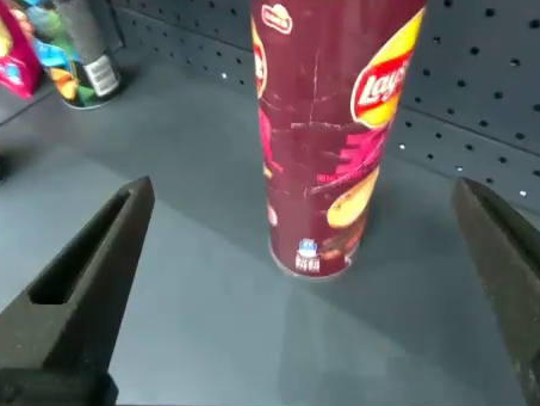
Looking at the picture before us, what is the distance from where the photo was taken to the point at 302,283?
0.925 ft

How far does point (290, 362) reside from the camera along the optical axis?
0.248 meters

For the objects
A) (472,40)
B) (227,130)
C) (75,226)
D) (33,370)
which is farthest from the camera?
(227,130)

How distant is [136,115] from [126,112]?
0.42 inches

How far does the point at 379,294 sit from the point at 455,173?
13.4cm

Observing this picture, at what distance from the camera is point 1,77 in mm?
425

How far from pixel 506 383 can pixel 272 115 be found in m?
0.215

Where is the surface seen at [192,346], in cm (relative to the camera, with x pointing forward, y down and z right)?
(25.5, 9.3, -4.9)

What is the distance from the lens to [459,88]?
0.960 feet

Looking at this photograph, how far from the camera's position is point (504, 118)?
0.940ft

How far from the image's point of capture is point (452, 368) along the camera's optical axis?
244mm

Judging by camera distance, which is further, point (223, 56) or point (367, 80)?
point (223, 56)

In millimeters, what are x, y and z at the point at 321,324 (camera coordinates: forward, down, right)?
(263, 81, 35)

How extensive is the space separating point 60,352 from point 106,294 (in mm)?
21

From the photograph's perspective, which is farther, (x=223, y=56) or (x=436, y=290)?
(x=223, y=56)

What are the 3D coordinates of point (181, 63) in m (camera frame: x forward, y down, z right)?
(0.448, -0.157, -0.099)

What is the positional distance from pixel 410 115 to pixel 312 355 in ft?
0.679

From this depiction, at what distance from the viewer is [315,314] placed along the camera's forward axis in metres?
0.267

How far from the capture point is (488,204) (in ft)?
0.352

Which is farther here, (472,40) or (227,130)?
(227,130)

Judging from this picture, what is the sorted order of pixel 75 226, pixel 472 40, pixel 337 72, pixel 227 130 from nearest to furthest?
pixel 337 72, pixel 472 40, pixel 75 226, pixel 227 130

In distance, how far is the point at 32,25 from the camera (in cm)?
33.5

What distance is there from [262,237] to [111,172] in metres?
0.153
